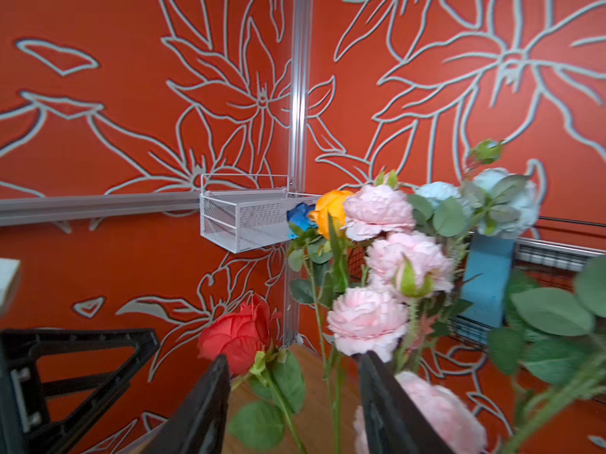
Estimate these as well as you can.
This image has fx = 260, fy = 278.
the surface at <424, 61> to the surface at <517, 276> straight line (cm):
43
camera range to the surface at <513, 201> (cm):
29
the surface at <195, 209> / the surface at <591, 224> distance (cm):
66
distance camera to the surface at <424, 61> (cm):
48
